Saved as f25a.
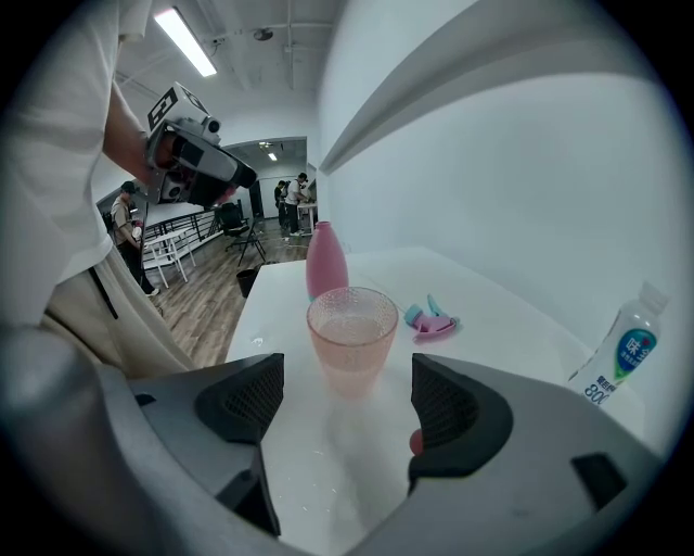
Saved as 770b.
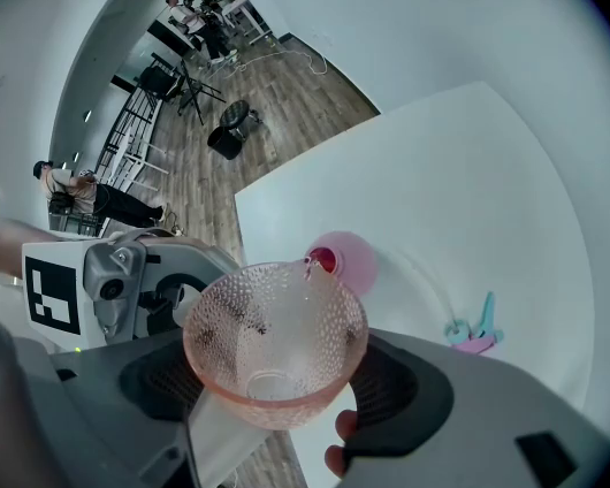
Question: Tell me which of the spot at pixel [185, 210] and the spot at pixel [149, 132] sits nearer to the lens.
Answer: The spot at pixel [185, 210]

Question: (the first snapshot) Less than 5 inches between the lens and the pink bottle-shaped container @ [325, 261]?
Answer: No

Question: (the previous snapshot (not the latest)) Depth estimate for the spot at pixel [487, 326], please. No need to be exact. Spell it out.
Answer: Nine inches

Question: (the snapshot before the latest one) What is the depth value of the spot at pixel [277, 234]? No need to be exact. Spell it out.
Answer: One hundred eighty-one inches

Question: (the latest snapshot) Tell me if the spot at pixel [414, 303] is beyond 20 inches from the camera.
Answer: No

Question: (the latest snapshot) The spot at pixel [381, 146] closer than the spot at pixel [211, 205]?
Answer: Yes

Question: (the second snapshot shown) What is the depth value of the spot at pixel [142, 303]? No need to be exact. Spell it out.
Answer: Four inches

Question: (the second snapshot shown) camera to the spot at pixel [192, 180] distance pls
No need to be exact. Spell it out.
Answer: Seventy-three inches

